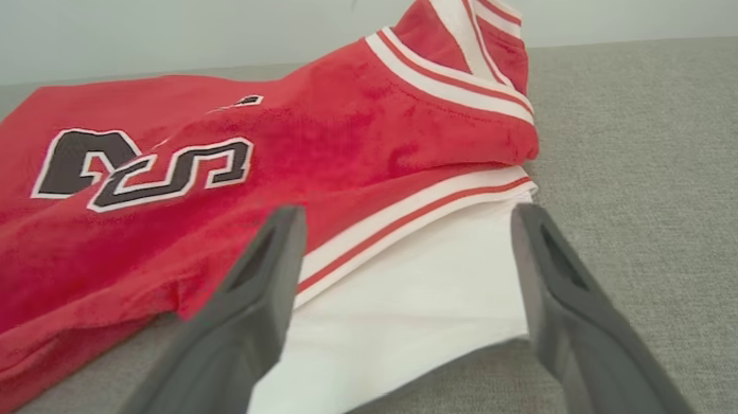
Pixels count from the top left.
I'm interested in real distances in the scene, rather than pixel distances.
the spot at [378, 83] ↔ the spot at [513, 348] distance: 5.3 inches
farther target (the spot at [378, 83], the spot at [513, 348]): the spot at [378, 83]
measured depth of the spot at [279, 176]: 9.8 inches
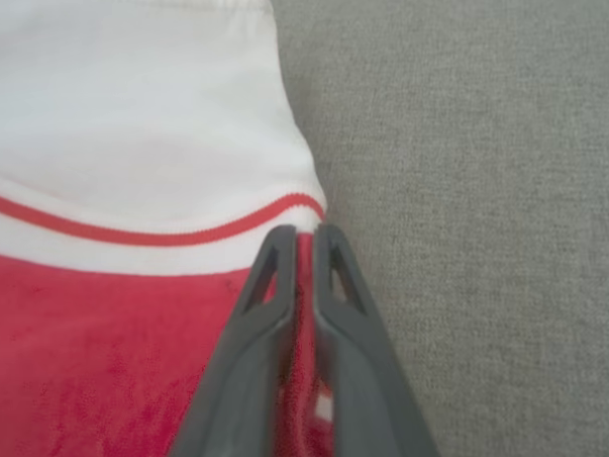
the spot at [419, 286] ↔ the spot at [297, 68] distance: 4.6 inches
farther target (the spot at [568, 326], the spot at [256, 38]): the spot at [256, 38]
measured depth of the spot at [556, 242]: 5.5 inches
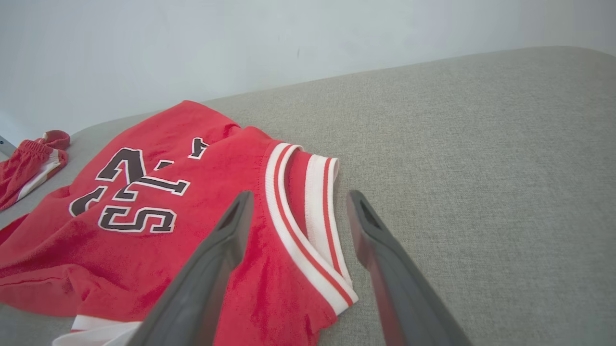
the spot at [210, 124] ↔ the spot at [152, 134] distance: 2.5 inches
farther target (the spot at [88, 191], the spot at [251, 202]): the spot at [88, 191]
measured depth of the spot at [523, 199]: 6.1 inches
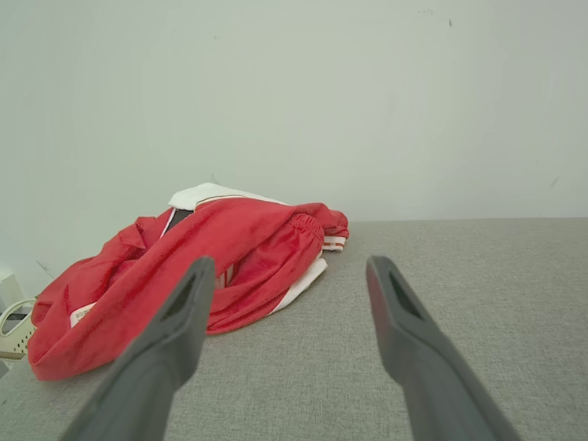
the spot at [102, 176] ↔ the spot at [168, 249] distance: 19.9 inches
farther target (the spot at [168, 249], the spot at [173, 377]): the spot at [168, 249]
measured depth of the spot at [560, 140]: 22.7 inches
